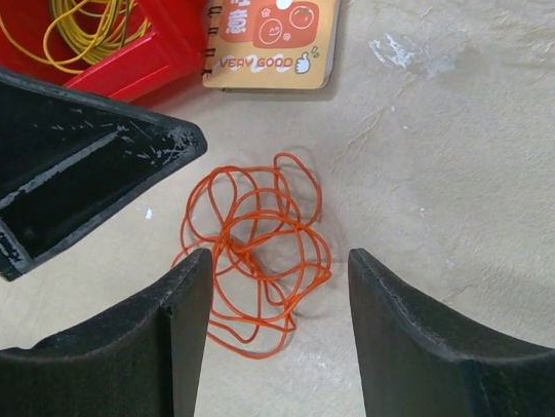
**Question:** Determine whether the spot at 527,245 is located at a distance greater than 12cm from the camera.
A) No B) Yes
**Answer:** B) Yes

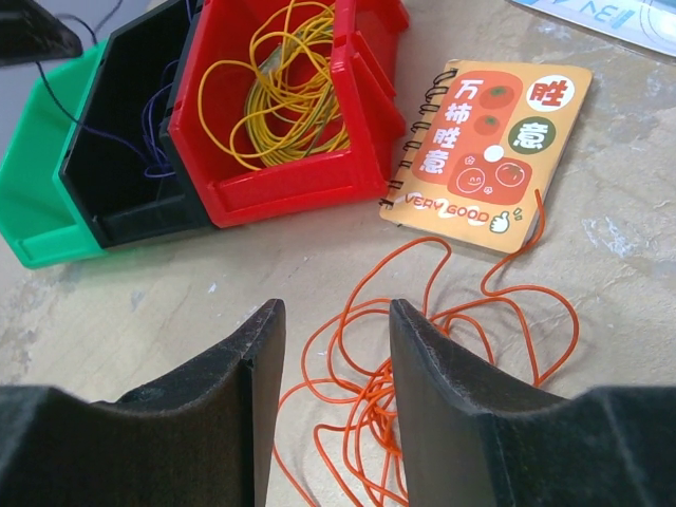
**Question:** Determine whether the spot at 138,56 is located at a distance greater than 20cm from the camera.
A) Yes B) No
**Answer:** A) Yes

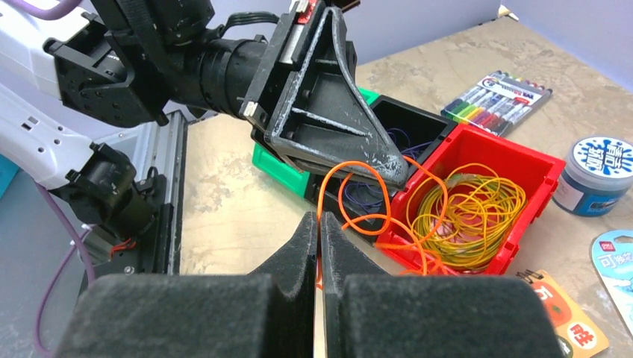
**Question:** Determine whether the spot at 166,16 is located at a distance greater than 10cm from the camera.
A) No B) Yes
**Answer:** B) Yes

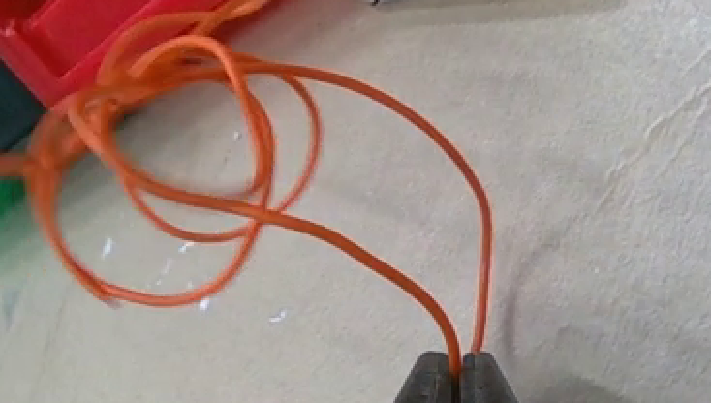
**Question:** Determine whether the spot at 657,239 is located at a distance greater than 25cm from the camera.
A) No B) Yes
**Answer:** A) No

